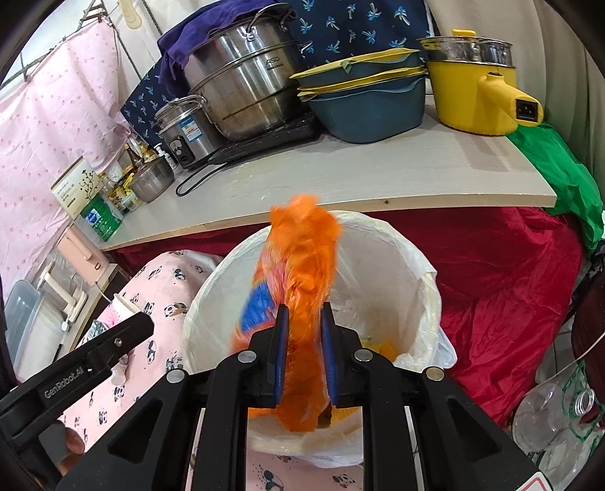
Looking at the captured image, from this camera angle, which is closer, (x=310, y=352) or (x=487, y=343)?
(x=310, y=352)

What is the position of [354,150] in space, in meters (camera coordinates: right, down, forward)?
(0.078, -0.163, 0.336)

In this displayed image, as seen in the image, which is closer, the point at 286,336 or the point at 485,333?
the point at 286,336

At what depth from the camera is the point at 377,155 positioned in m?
0.298

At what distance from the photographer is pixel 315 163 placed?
34.6 cm

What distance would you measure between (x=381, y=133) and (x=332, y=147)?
0.296 feet

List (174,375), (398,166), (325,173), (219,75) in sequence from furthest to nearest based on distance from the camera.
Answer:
(219,75)
(325,173)
(398,166)
(174,375)

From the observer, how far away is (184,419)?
0.052m

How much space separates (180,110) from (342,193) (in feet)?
2.090

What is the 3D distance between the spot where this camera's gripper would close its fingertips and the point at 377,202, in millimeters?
157

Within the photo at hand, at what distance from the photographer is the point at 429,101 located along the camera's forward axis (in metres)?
0.409

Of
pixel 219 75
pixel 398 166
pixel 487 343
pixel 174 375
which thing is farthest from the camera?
pixel 487 343

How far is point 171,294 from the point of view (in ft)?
0.994

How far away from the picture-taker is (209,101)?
395mm

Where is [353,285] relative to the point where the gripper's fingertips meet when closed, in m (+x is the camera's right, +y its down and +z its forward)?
(0.067, 0.008, 0.191)

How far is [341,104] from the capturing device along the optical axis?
0.284m

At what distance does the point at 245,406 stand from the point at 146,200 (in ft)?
2.932

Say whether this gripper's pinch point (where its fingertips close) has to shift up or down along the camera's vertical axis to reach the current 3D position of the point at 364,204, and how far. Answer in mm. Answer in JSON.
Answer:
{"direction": "up", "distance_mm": 90}

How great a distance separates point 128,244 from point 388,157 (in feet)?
2.231

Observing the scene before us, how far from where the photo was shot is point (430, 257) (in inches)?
15.62

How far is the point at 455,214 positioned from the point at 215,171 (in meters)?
0.535

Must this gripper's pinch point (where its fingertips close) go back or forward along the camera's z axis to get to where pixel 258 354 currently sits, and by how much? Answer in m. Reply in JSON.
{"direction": "back", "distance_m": 0.051}

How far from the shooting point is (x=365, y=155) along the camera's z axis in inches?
12.23

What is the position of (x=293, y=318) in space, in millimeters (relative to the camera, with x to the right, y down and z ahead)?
(-5, 32, 115)

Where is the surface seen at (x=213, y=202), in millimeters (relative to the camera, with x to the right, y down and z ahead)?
(-167, -95, 402)

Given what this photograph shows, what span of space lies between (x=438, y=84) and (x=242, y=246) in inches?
15.20
